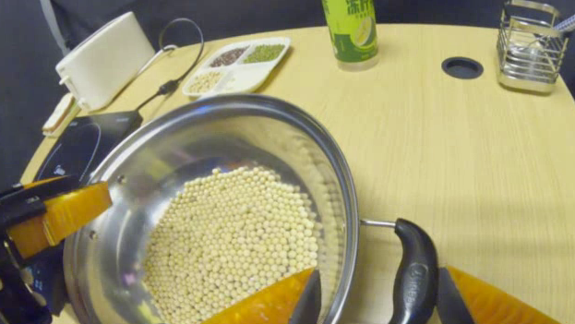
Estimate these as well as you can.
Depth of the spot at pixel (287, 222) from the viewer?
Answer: Its depth is about 23.3 cm.
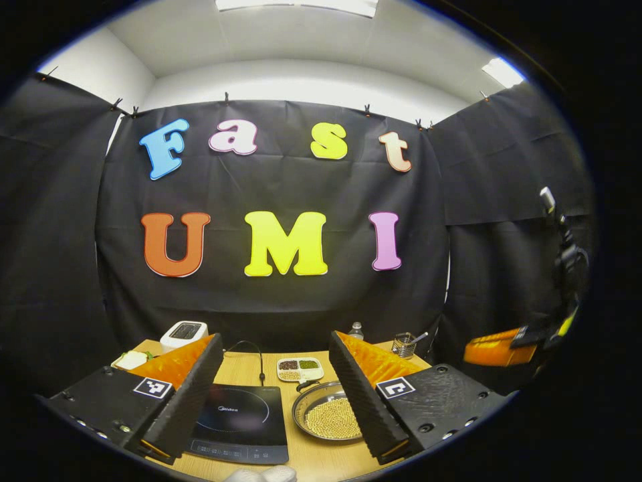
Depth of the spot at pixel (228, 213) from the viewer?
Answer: Its depth is about 77.5 cm.
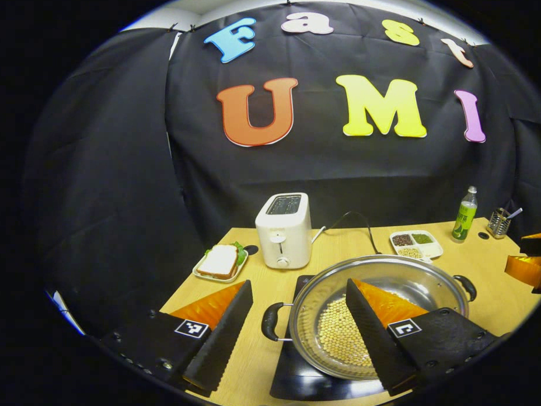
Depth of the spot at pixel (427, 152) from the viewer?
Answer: Its depth is about 48.6 cm.
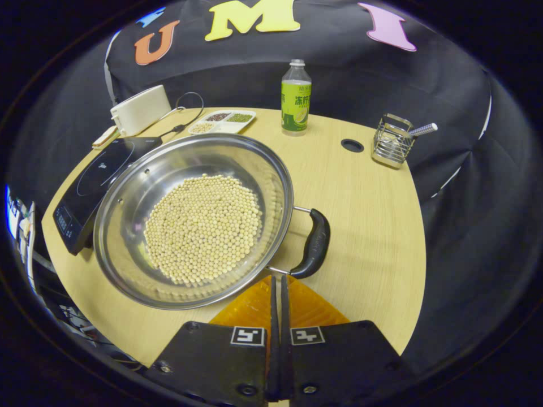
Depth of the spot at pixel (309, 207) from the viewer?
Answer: Its depth is about 26.6 cm.
